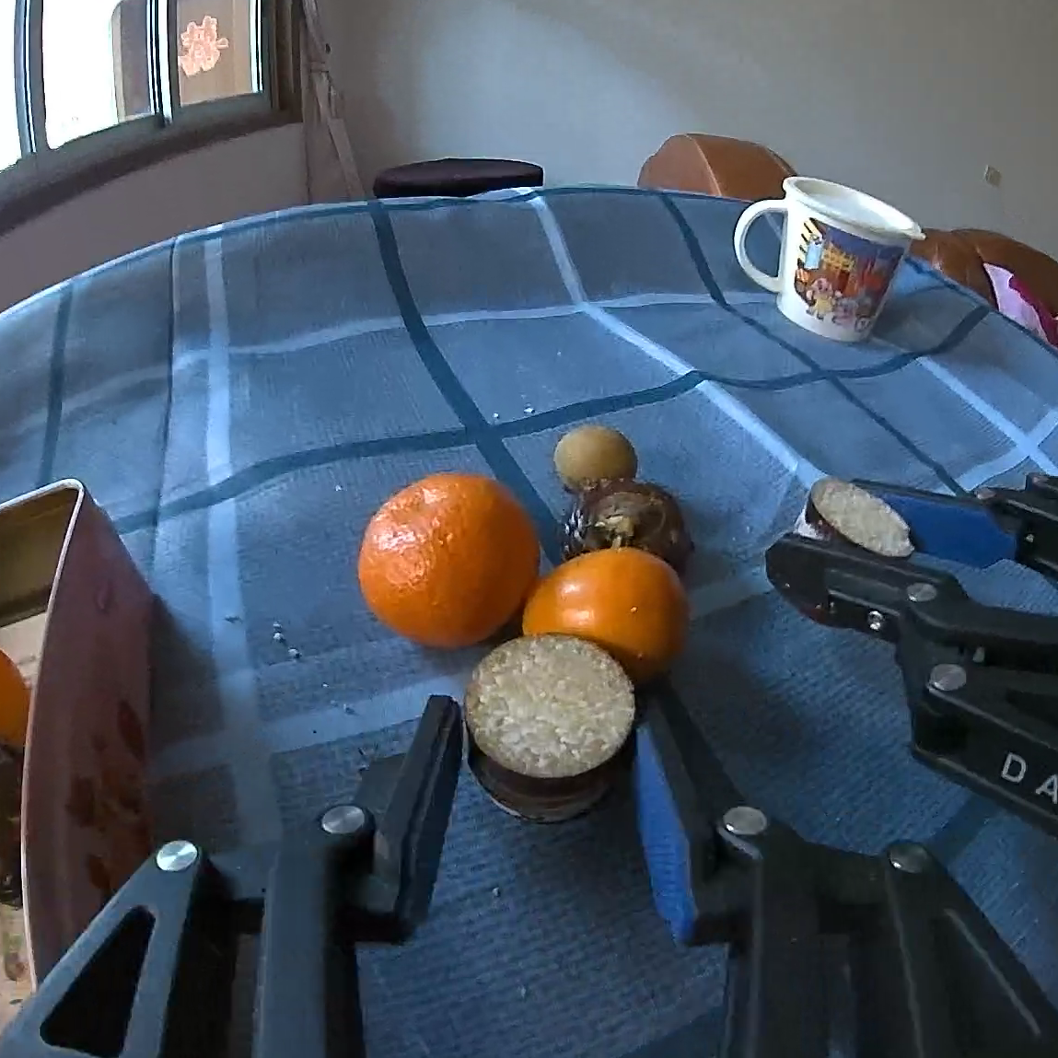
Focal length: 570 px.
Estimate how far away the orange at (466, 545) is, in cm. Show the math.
Real size ≈ 4.4 cm
Edge pixels: (377, 616), (519, 505)
Apparent size = √((519 - 377)² + (616 - 505)²) = 180 px
Distance from the camera = focal length × real size / apparent size = 570 × 4.4 / 180 = 13.9 cm
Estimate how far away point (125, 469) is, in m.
0.194
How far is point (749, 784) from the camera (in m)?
0.125
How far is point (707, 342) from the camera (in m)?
0.287
